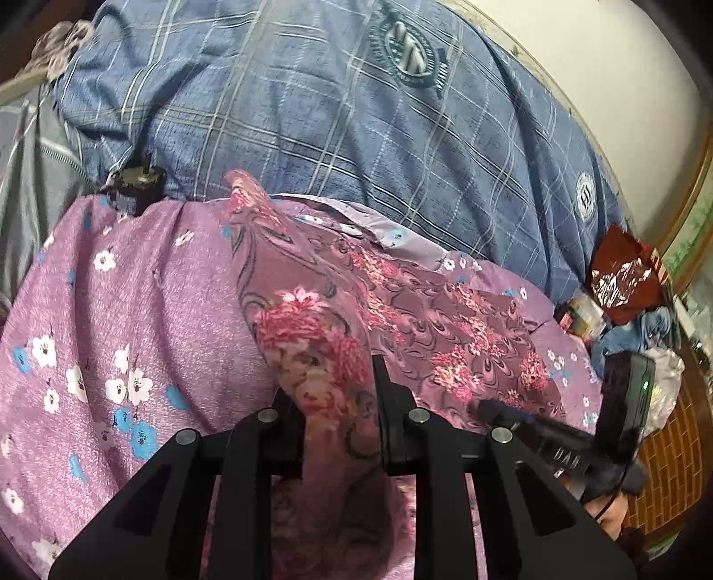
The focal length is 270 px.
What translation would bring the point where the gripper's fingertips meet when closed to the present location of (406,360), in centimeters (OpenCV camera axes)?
(5.4, 2.3, 9.3)

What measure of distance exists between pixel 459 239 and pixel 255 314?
0.392m

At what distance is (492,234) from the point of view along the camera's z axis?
40.4cm

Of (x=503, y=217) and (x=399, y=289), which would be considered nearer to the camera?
(x=399, y=289)

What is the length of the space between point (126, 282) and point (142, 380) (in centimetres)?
9.4

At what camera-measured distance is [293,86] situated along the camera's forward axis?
253 millimetres

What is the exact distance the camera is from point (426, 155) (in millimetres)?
331

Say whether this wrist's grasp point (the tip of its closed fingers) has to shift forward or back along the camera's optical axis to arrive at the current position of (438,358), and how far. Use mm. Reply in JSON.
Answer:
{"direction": "forward", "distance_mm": 110}

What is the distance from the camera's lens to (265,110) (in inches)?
10.33

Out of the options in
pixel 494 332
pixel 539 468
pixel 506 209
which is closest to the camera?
pixel 539 468

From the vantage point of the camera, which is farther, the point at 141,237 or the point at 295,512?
the point at 141,237

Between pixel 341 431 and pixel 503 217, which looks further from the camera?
pixel 503 217

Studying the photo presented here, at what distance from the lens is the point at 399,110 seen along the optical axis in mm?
296

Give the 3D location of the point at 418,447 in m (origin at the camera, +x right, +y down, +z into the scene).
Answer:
(0.022, 0.045, 0.068)

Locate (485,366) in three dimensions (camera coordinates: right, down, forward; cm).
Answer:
(15.1, 7.9, 25.7)

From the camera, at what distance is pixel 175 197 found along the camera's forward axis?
11.52 inches

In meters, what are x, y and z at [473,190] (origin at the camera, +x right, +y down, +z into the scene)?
(0.197, -0.154, 0.363)

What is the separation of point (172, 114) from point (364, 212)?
0.280 metres

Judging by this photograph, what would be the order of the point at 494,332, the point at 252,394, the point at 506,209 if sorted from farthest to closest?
the point at 506,209, the point at 494,332, the point at 252,394

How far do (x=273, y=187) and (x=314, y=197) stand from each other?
2.09 inches

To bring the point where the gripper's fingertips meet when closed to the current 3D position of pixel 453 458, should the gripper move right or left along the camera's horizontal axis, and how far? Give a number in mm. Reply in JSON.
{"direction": "right", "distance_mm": 29}

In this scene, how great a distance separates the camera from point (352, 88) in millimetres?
269

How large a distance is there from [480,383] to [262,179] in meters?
0.335

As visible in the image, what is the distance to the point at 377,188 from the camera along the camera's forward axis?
34.1cm

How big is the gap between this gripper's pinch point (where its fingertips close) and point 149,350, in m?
0.123

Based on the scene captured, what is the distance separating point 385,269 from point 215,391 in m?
0.221

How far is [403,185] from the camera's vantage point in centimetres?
34.7
